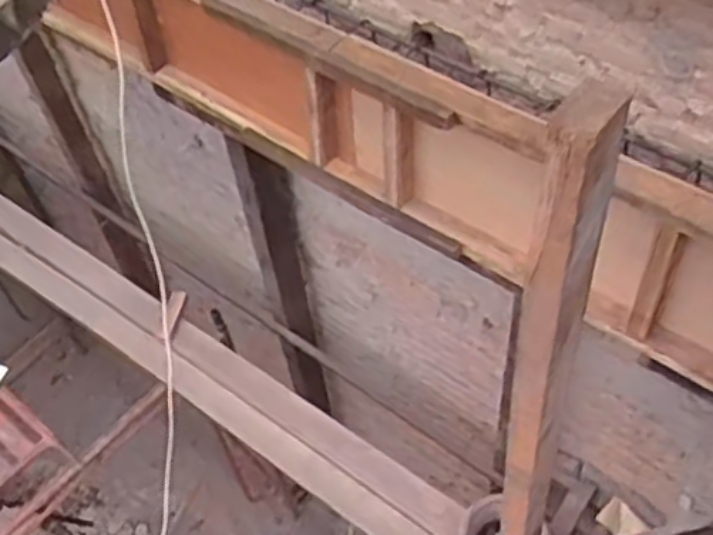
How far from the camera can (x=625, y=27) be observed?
1371 millimetres

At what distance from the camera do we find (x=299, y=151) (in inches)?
79.41

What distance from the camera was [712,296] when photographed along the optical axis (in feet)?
4.677

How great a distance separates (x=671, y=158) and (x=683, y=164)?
0.025m

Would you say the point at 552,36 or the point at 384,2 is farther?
the point at 384,2

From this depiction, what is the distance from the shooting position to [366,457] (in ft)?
8.323

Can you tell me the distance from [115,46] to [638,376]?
1563 mm

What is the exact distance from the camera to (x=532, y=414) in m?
1.089

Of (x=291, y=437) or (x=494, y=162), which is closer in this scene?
(x=494, y=162)

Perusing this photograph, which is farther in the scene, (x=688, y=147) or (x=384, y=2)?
(x=384, y=2)

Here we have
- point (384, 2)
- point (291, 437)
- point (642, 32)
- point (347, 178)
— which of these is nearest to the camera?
point (642, 32)

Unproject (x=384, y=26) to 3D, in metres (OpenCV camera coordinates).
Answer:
(0.061, -0.515, 1.808)

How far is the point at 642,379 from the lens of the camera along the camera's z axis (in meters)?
1.978

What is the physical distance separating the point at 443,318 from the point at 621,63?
1212 mm

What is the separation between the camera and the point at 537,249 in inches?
34.68

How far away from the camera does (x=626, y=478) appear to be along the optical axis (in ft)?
7.765

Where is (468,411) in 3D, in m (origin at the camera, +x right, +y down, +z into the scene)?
(0.381, 0.489, 2.835)

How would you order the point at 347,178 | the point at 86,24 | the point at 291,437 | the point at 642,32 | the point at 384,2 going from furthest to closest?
the point at 291,437
the point at 86,24
the point at 347,178
the point at 384,2
the point at 642,32

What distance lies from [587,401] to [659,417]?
201mm

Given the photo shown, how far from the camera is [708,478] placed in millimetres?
2033

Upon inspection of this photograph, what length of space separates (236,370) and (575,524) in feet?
3.825

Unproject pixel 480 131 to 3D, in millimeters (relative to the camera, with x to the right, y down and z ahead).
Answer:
(223, -244, 1515)

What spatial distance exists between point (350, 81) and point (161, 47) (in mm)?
843
